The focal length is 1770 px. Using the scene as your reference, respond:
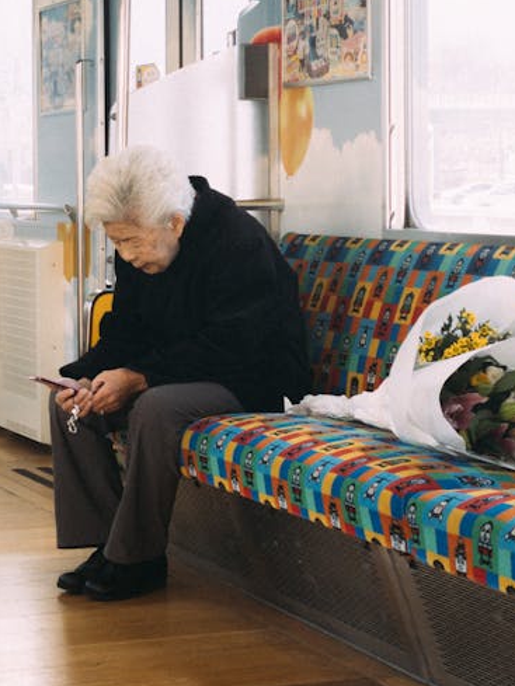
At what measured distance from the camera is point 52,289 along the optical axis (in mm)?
7625

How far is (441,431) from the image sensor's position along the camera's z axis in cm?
373

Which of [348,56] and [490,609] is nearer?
[490,609]

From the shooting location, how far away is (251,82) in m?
5.80

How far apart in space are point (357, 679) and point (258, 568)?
82cm

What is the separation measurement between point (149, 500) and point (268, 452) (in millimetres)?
591

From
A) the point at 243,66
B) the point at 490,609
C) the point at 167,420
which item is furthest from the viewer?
the point at 243,66

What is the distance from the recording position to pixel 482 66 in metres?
4.99

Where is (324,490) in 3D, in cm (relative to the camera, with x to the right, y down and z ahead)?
(14, 32, 383)

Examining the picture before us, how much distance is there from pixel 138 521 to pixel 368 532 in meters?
1.13

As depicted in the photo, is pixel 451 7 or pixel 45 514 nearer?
pixel 451 7

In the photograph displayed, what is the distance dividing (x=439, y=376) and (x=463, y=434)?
0.13 meters

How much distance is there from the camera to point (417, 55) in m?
5.26

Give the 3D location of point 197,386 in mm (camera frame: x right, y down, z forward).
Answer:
(-162, 116, 4742)

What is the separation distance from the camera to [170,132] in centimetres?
607

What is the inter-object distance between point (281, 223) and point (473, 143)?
40.3 inches

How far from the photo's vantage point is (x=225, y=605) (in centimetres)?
472

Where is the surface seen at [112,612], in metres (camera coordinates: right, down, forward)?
(-0.38, 0.70, 4.65)

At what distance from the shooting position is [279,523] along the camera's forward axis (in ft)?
15.1

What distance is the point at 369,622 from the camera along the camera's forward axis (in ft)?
13.7

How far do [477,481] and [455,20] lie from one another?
6.38 feet

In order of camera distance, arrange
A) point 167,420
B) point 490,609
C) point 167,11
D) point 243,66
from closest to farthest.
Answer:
point 490,609, point 167,420, point 243,66, point 167,11

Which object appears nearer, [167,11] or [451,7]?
[451,7]
